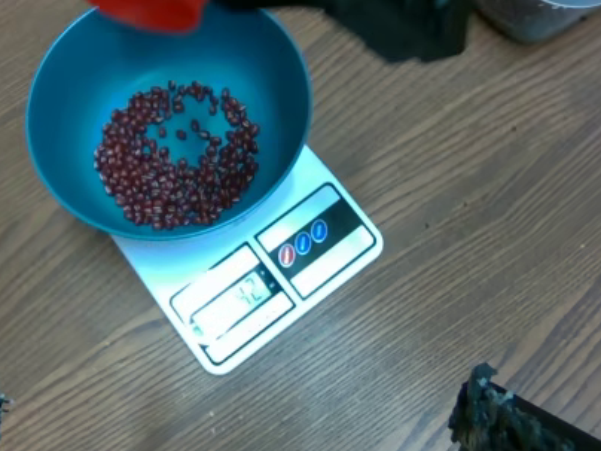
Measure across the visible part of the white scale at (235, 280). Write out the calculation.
Actual size ~ 15.2 cm
Edge pixels: (163, 309), (341, 185)
Size in the image = sqrt((341 - 163)**2 + (309 - 185)**2) = 217 px
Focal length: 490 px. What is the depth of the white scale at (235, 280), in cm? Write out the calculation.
Depth = focal length * actual size / size in the image = 490 * 15.2 / 217 = 34.3 cm
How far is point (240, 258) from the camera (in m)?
0.34
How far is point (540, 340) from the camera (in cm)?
32.7
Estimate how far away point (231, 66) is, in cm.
34.3
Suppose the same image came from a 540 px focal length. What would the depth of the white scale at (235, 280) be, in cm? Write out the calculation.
Depth = focal length * actual size / size in the image = 540 * 15.2 / 217 = 37.8 cm
